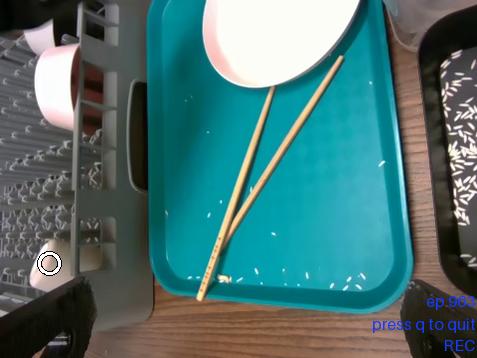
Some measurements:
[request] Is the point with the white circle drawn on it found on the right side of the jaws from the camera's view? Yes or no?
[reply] no
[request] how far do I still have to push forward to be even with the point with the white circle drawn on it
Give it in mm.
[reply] 219 millimeters
